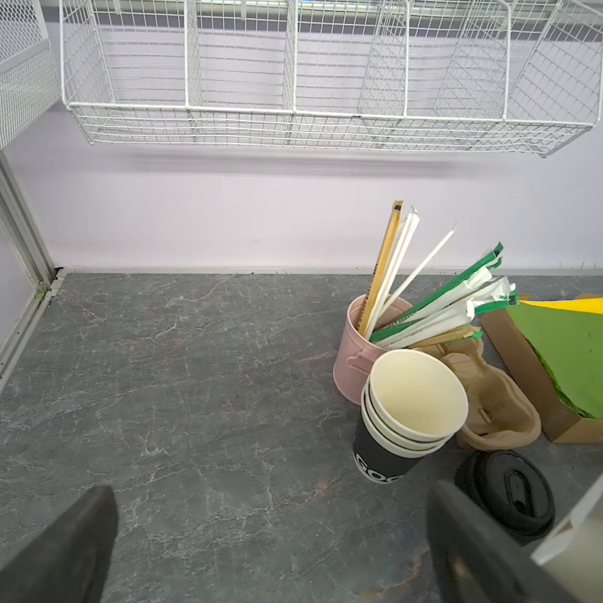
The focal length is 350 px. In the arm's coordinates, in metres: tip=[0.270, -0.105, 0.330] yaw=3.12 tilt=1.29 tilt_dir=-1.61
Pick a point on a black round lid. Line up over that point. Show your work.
Black round lid: at (513, 488)
Spot straight below the gripper: below the image
Offset right in the image ~ 0.281 m
Offset up in the image ~ 0.114 m
Image right, in the arm's axes = (cos(yaw), sin(yaw)) = (cos(3.12), sin(3.12)) = (-1.000, 0.022)
Image up, in the arm's axes = (-sin(yaw), cos(yaw)) = (-0.022, -1.000)
Move = offset right * image right + offset up * image up = 0.281 * (-1.000, 0.022) + 0.114 * (-0.022, -1.000) = (-0.284, -0.108) m
New position = tip + move = (0.270, -0.105) + (-0.284, -0.108) = (-0.014, -0.213) m
Length of the move = sqrt((-0.284)**2 + (-0.108)**2) = 0.304 m
Lined up already (within 0.02 m)? 0.304 >= 0.02, so no
